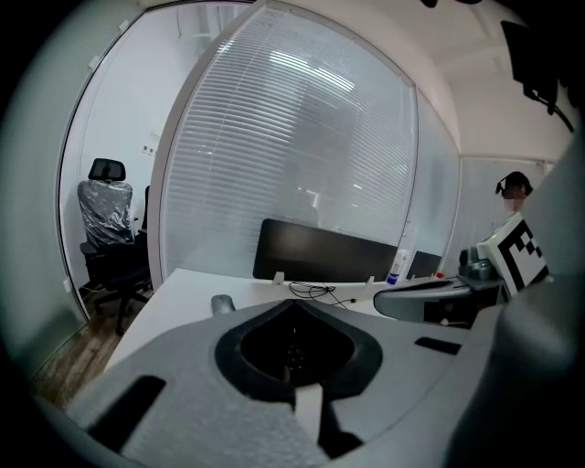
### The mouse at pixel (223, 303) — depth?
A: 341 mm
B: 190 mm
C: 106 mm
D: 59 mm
A

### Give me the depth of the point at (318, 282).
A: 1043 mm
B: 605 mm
B

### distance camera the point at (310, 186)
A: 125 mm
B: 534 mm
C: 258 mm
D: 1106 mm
B

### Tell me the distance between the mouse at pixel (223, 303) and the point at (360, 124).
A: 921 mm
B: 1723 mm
A

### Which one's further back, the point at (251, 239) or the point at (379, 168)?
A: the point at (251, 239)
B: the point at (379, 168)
B

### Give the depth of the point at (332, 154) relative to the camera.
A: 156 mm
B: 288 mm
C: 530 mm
C

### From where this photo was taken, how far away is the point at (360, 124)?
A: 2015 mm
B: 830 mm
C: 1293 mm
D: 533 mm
D

